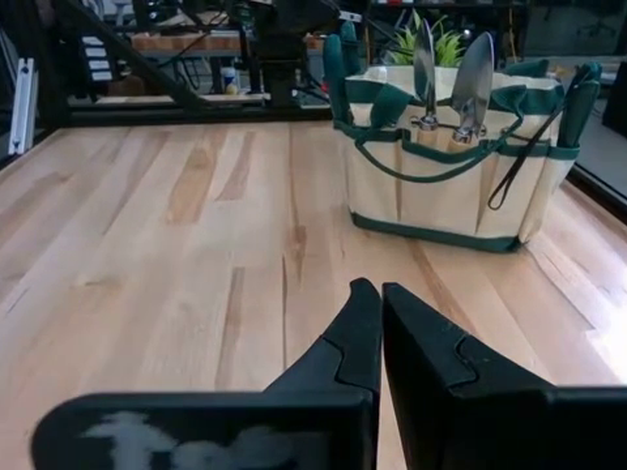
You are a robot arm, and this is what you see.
Operator: Along whichever side is longest, how long is the metal blade seen at (473, 80)?
Robot: 0.079 metres
Operator: Which one is closer up, the gardening bag or the metal blade seen at (473, 80)?
Robot: The metal blade
Operator: In the real world, how wide is the metal blade seen at (473, 80)?
Robot: 0.027 metres
Operator: The gardening bag seen at (461, 197) is how far from the metal blade seen at (473, 80)?
Robot: 0.101 metres
